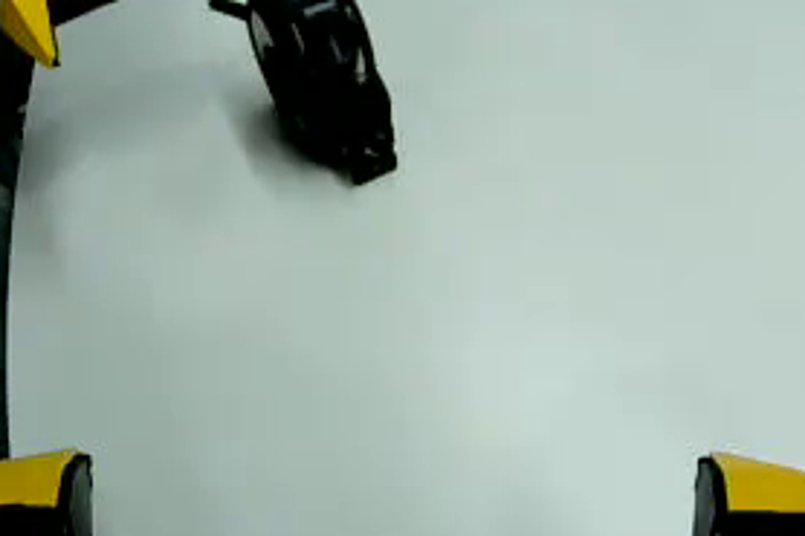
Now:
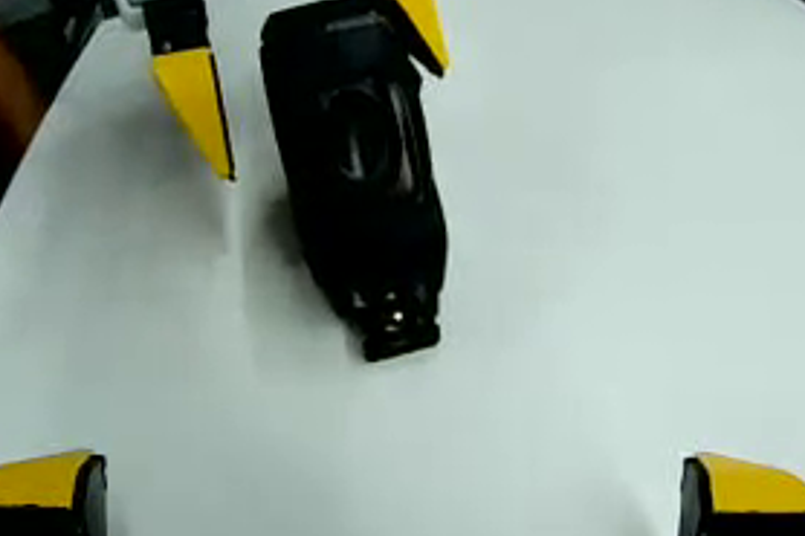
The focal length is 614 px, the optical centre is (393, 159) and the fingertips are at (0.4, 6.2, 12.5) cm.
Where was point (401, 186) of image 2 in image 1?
[359, 78]
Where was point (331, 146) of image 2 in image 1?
[317, 52]
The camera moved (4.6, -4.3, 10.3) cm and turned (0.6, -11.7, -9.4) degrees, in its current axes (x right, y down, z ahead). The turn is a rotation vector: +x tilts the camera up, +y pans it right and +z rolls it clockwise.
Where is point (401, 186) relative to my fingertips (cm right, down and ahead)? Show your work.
In image 1: (359, 78)
Lens distortion: small
Without the rotation = (359, 78) rotated by (-0.6, 11.7, 9.4) degrees = (498, 89)
Disparity in x = 498 - 401 = 97 px
Pixels from centre = 498 - 393 = 105 px
Depth = (focal length * move right - pixels from centre * move ahead) / disparity = (614 * 4.6 - 105 * 10.3) / 97 = (2824.4 - 1081.5) / 97 = 1742.9 / 97 = 18.0 cm
Right of the camera = (x - centre x) * depth / focal length = (401 - 393) * 18.0 / 614 = 0.2 cm
Down from the camera = (y - centre y) * depth / focal length = (186 - 159) * 18.0 / 614 = 0.8 cm
From the fingertips = (right, down, depth) - fingertips = (0.2, 0.8, 18.0) - (0.4, 6.2, 12.5) = (-0.2, -5.4, 5.5) cm
Would closing now pinch that exact spot? no
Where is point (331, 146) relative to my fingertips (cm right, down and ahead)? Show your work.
In image 1: (317, 52)
Lens distortion: small
Without the rotation = (317, 52) rotated by (-0.6, 11.7, 9.4) degrees = (460, 58)
Disparity in x = 460 - 331 = 129 px
Pixels from centre = 460 - 393 = 67 px
Depth = (focal length * move right - pixels from centre * move ahead) / disparity = (614 * 4.6 - 67 * 10.3) / 129 = (2824.4 - 690.1) / 129 = 2134.3 / 129 = 16.5 cm
Right of the camera = (x - centre x) * depth / focal length = (331 - 393) * 16.5 / 614 = -1.7 cm
Down from the camera = (y - centre y) * depth / focal length = (146 - 159) * 16.5 / 614 = -0.3 cm
From the fingertips = (right, down, depth) - fingertips = (-1.7, -0.3, 16.5) - (0.4, 6.2, 12.5) = (-2.1, -6.5, 4.0) cm
Would closing now pinch that exact spot? no
